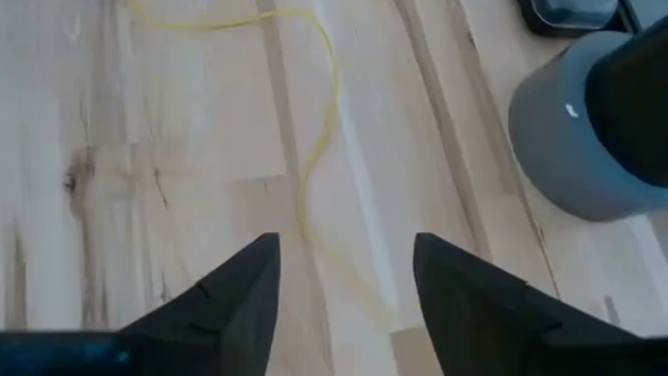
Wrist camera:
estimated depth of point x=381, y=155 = 27.7 cm
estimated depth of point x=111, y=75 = 24.0 cm
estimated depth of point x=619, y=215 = 28.3 cm
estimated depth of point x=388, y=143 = 28.1 cm
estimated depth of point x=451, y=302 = 8.6 cm
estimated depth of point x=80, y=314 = 20.1 cm
